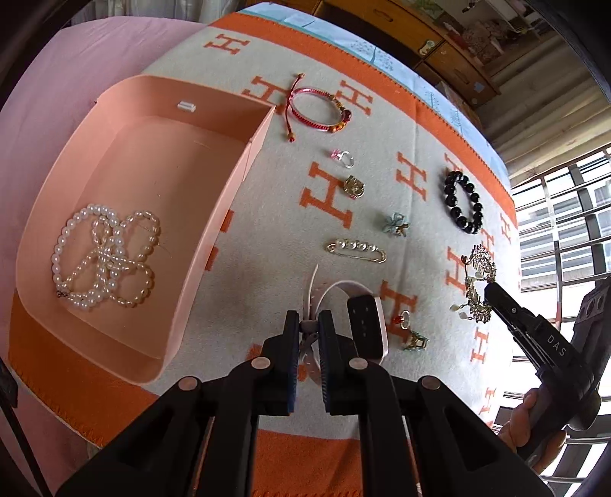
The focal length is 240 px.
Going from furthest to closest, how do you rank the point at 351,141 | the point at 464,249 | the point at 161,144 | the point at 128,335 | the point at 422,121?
the point at 422,121 → the point at 464,249 → the point at 351,141 → the point at 161,144 → the point at 128,335

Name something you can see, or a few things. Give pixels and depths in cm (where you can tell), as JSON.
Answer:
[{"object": "pink box", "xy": [237, 179]}, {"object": "blue flower", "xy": [397, 224], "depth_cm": 19.4}, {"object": "red-stone ring", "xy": [402, 317]}, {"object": "pearl pin", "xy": [354, 249], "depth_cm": 18.4}, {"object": "red cord bracelet", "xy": [316, 111]}, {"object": "gold brooch", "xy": [353, 186], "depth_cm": 18.9}]

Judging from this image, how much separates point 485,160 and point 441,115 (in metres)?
0.138

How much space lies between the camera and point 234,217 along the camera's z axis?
0.513 ft

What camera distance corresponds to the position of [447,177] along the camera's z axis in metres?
0.246

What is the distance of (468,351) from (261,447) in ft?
0.822

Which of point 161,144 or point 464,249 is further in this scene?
point 464,249

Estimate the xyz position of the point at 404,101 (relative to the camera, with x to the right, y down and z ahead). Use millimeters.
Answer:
(145, -228, 261)

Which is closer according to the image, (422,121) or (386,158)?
(386,158)

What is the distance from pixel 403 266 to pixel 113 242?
233 millimetres

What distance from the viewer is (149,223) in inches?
5.22

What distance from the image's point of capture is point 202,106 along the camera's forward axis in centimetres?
13.1

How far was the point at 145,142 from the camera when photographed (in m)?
0.136

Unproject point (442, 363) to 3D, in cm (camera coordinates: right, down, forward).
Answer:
(14.8, 11.1, 20.1)

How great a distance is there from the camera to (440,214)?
233 millimetres

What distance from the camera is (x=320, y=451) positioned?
0.474 feet

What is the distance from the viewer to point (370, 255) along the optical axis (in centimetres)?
18.8

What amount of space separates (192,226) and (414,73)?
0.481m
